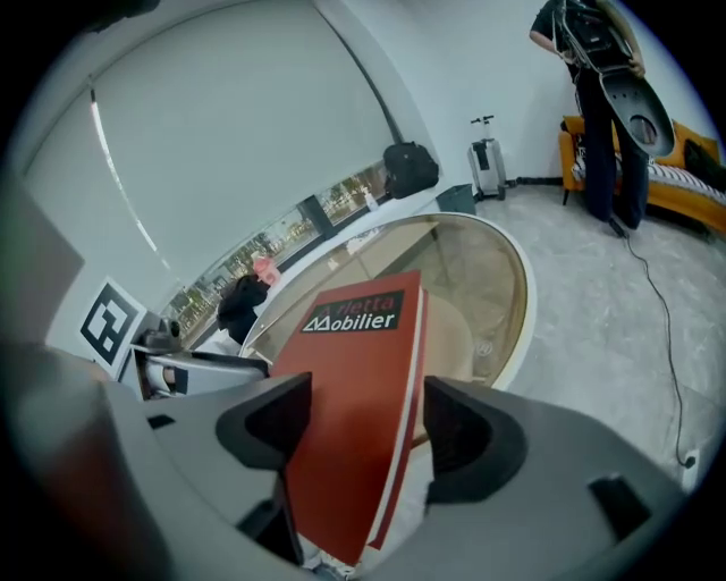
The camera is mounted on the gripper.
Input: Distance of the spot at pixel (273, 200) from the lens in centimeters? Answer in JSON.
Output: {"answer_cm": 80.0}
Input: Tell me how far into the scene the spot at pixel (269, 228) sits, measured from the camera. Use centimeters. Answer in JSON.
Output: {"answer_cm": 94.4}
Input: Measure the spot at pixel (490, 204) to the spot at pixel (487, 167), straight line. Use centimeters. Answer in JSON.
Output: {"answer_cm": 34.6}
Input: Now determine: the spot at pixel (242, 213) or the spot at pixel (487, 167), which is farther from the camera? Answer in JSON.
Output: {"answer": "spot at pixel (487, 167)"}
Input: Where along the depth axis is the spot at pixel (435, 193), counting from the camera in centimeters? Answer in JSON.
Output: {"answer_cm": 107.9}
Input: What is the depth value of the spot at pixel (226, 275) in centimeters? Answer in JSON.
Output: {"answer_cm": 88.6}
